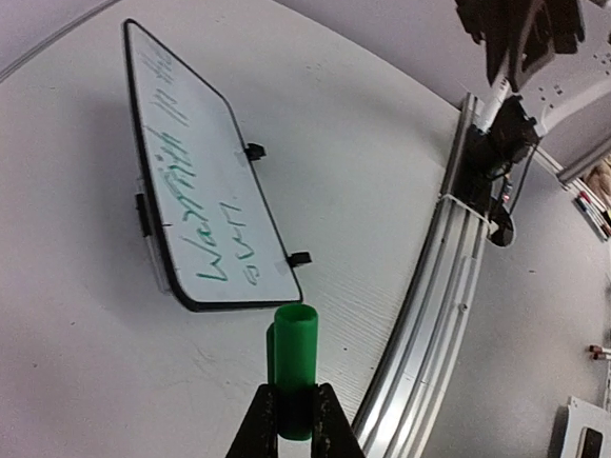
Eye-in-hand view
In camera coordinates, point (297, 251) has a depth of 44.1 centimeters.
Seen from the camera, point (27, 48) lies at a depth of 45.5 centimeters.
The camera is separated from point (330, 406) by 8.0 centimeters.
Point (145, 234) lies at a distance from point (27, 48) of about 46.2 centimeters.
The range from the camera to point (495, 303) is 49.0 centimeters.
The real-world distance between point (330, 406) and point (495, 303) is approximately 50.4 centimeters.
The real-world distance between point (448, 240) and point (297, 251) is approximately 23.3 centimeters.
Relative to the camera, point (387, 396) sits at a depth of 39.0 centimeters.
